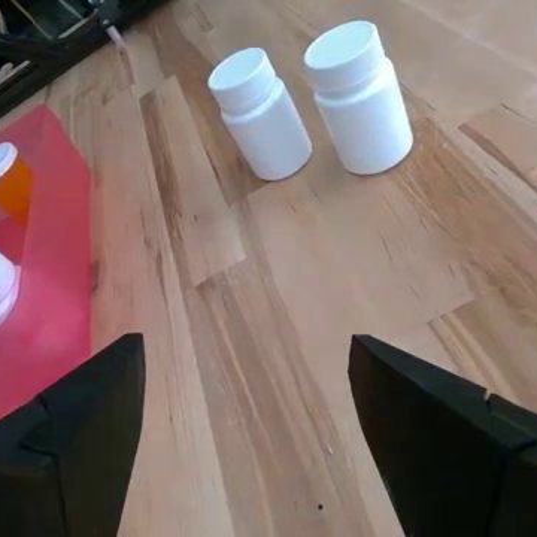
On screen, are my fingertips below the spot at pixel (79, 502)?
No.
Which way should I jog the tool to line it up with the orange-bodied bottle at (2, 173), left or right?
Easy: left.
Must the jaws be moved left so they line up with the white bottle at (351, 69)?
no
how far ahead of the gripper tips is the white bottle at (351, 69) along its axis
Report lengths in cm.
Roughly 14.3 centimeters.
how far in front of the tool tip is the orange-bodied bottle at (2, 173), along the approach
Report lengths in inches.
The orange-bodied bottle at (2, 173) is 10.9 inches ahead.
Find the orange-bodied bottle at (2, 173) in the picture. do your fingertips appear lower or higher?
The fingertips are lower in the picture.
